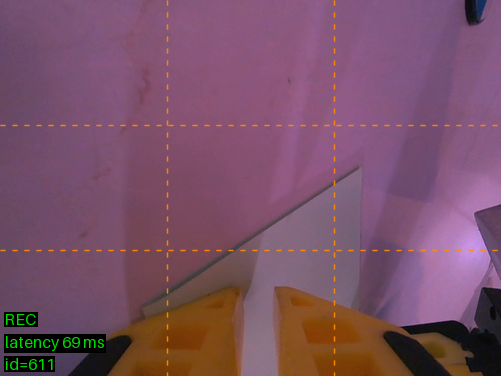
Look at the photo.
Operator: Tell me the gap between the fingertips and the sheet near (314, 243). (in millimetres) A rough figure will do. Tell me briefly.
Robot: Approximately 36 millimetres.
